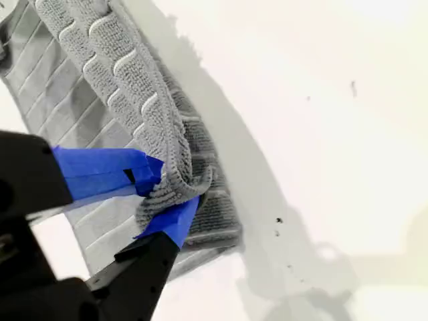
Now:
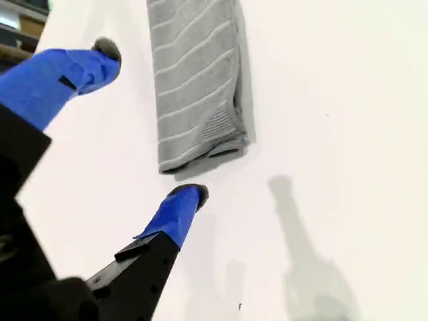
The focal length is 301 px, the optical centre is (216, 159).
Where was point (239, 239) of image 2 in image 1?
out of view
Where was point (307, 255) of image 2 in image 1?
out of view
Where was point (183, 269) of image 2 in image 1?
out of view
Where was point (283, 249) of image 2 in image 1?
out of view
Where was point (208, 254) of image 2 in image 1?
out of view
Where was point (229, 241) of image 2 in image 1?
out of view
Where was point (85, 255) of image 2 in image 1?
out of view
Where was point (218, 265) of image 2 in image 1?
out of view
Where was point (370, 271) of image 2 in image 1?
out of view
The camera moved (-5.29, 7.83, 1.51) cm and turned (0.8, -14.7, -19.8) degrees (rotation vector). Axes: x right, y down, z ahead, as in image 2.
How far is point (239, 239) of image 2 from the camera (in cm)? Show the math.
Same point in image 1: out of view, so can't triangulate
Depth ≈ 24.0 cm
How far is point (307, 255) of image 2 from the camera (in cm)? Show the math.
Same point in image 1: out of view, so can't triangulate
Depth ≈ 19.9 cm
